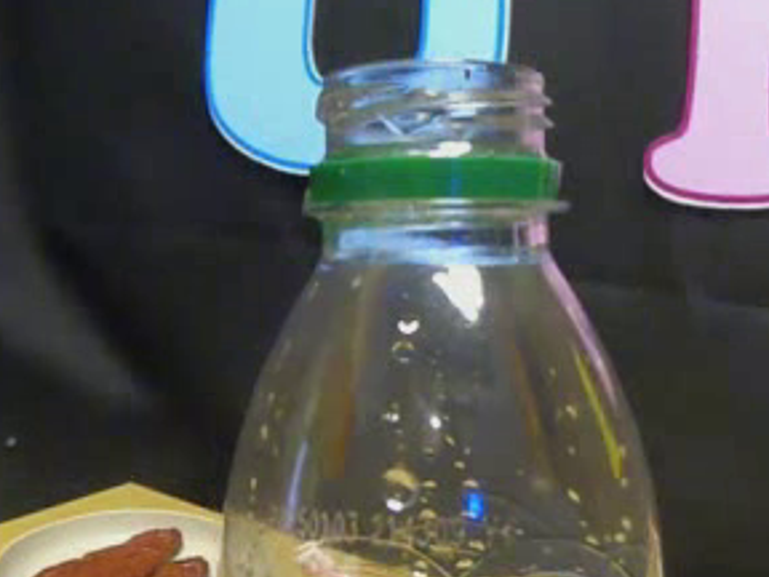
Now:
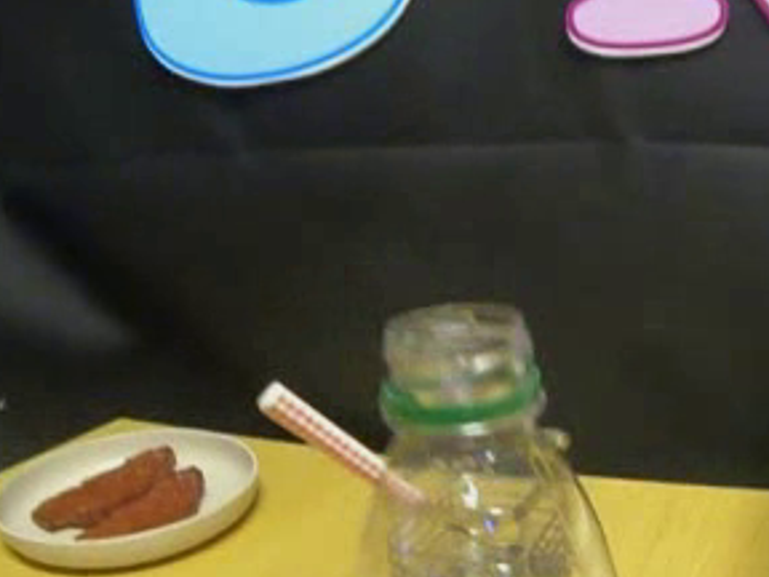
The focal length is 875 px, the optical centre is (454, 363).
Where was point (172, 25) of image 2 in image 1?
[239, 97]
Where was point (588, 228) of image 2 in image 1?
[633, 371]
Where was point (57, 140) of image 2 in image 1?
[108, 193]
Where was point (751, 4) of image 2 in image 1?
out of view
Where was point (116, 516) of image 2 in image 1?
out of view
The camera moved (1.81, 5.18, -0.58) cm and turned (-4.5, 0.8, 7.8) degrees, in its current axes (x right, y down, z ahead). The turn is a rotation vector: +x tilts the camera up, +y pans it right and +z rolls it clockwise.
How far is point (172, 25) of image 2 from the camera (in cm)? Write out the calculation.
In image 1: (239, 97)
Lens distortion: too large to triangulate
Depth by eye ~ 70.3 cm
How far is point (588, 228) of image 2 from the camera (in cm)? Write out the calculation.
In image 1: (633, 371)
Lens distortion: too large to triangulate
Depth by eye ~ 60.5 cm
